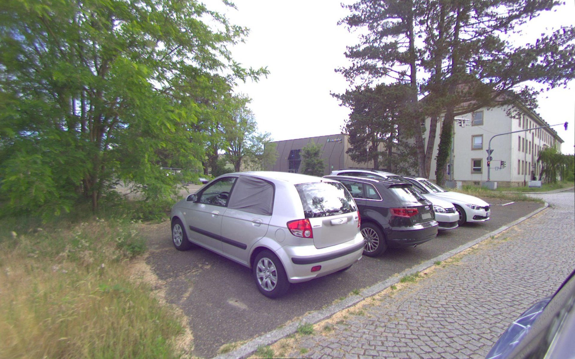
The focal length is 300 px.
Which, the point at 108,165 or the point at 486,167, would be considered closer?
the point at 108,165

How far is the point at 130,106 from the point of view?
5.47 metres

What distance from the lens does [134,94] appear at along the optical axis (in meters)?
4.93

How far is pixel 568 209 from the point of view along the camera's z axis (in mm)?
14490

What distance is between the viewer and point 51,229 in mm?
5615

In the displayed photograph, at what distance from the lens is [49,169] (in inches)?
200

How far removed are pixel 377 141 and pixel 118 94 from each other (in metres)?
44.3

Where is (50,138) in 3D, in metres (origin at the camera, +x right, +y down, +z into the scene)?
(-4.09, -0.63, 5.22)

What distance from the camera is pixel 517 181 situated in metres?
42.8

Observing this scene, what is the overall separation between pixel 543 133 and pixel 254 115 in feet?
190

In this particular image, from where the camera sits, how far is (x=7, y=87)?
5490mm

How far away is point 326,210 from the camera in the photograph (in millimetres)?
4213

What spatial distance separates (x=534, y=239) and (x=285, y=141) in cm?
6962

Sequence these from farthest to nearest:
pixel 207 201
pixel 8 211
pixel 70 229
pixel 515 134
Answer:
1. pixel 515 134
2. pixel 8 211
3. pixel 70 229
4. pixel 207 201

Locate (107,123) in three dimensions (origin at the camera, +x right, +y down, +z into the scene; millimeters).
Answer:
(-4446, -1276, 7492)

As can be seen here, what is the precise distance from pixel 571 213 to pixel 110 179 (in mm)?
17723

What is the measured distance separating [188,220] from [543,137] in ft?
248

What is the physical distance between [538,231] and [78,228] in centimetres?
1137

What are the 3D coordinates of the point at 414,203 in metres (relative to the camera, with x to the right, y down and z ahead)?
(2.33, 0.46, 5.27)

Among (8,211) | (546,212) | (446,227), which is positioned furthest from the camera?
(546,212)

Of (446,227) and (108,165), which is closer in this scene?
(108,165)

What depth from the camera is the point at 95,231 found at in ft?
18.2
